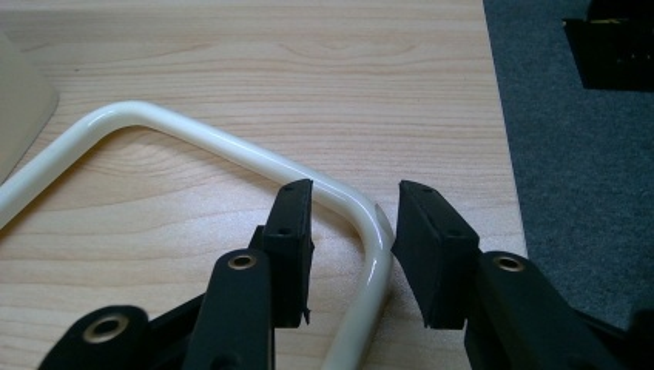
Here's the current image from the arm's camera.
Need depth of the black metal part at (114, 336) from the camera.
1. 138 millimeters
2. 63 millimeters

2

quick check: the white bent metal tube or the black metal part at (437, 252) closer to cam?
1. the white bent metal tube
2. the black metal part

2

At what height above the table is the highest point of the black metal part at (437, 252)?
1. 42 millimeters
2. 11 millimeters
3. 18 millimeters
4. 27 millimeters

1

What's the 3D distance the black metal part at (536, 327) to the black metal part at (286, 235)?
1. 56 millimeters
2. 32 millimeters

1

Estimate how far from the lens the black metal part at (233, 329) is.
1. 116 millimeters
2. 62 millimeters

2

